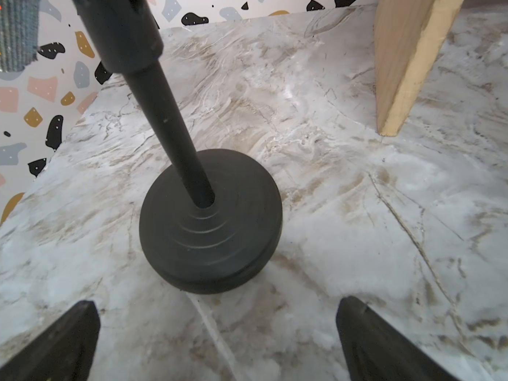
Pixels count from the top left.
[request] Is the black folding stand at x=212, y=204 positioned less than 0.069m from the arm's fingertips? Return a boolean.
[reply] False
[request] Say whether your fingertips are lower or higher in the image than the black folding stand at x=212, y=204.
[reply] Lower
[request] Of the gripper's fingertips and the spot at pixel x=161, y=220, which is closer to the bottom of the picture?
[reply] The gripper's fingertips
